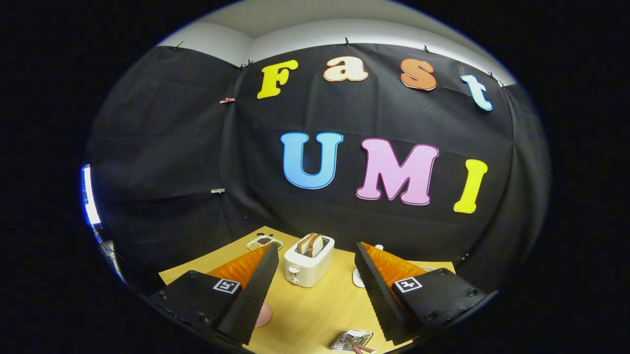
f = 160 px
Along the camera's viewing axis, the toaster located at (308, 265) is 435 mm out.
Of point (273, 89) and point (225, 167), nearest the camera position is point (273, 89).
The camera is separated from point (225, 78) by 815 mm.
The depth of point (217, 92) is 816 mm.
The straight-line distance between the toaster located at (308, 265) and point (225, 167) is 957 mm.
The range from the camera to point (300, 284) is 466 mm.
